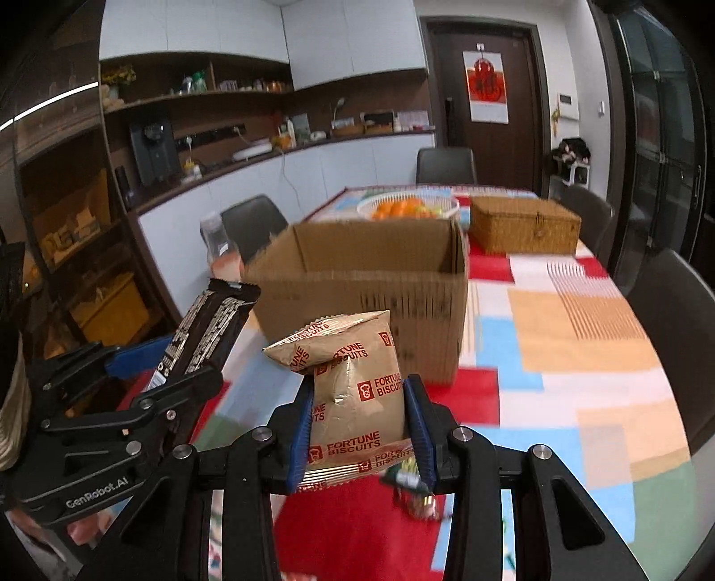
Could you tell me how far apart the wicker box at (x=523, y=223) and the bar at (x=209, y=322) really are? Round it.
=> Around 57 centimetres.
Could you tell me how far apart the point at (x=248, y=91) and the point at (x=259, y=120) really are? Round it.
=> Around 43 centimetres.
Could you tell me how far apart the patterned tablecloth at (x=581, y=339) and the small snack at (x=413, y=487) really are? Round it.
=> Around 32 centimetres.
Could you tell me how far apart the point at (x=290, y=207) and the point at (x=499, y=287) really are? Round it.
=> Around 151 centimetres.
